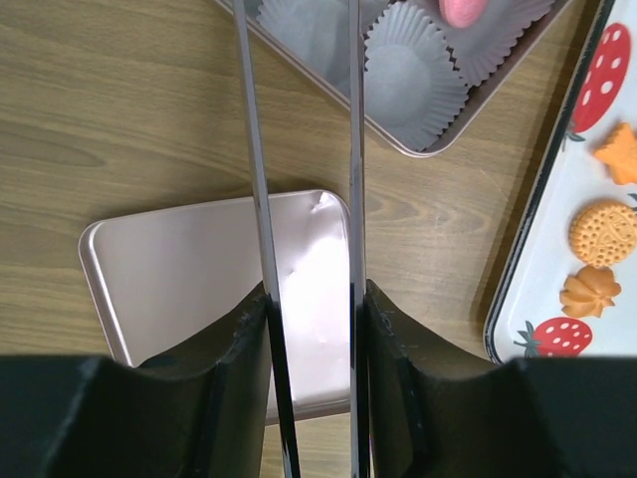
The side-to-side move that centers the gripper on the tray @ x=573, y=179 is 17.9 centimetres right.
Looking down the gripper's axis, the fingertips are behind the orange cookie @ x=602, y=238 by 9.5 centimetres.
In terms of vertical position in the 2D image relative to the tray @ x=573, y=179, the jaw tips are further down.
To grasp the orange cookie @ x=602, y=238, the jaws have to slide right.
